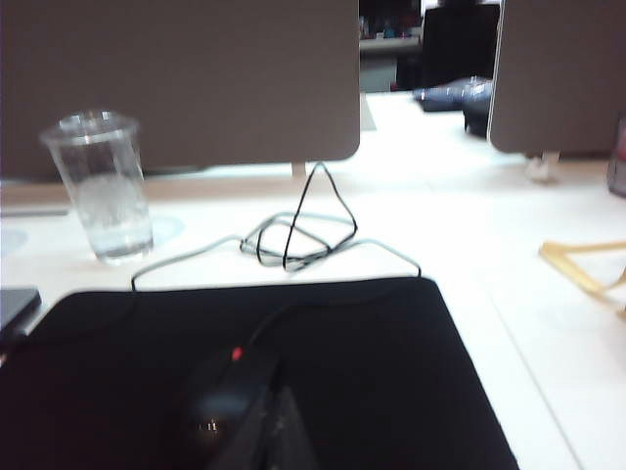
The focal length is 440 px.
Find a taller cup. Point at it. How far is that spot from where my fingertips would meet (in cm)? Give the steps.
Where the fingertips would meet: pixel (277, 406), depth ≈ 9.6 cm
Taller cup: pixel (102, 192), depth ≈ 45.3 cm
Ahead = object depth - fingertip depth = 45.3 - 9.6 = 35.7 cm
Right of the fingertips ≈ -21.1 cm
Down from the fingertips ≈ -7.9 cm
Distance = sqrt(ahead^2 + right^2 + down^2) = sqrt(35.7^2 + (-21.1)^2 + (-7.9)^2) = 42.2 cm
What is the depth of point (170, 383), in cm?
32.1
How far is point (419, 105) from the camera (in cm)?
116.4
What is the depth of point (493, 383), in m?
0.310
